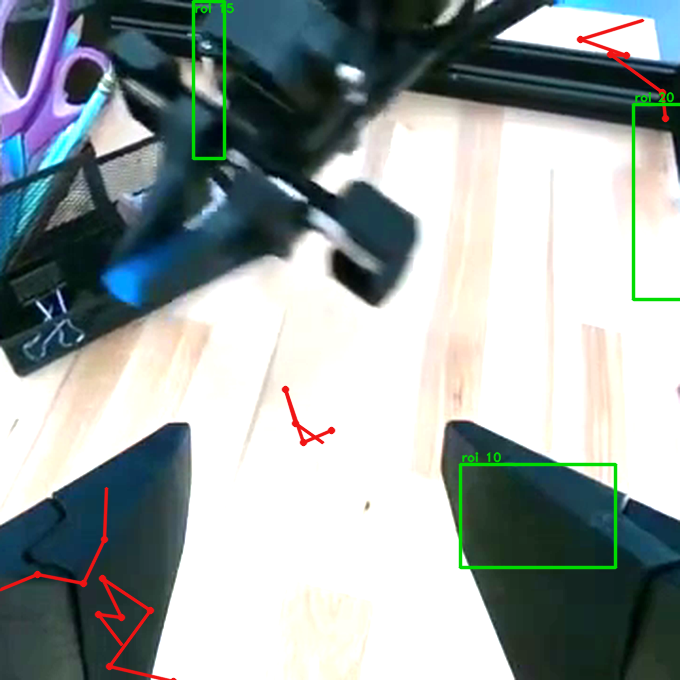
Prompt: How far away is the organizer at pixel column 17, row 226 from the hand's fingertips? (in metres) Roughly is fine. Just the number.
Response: 0.32

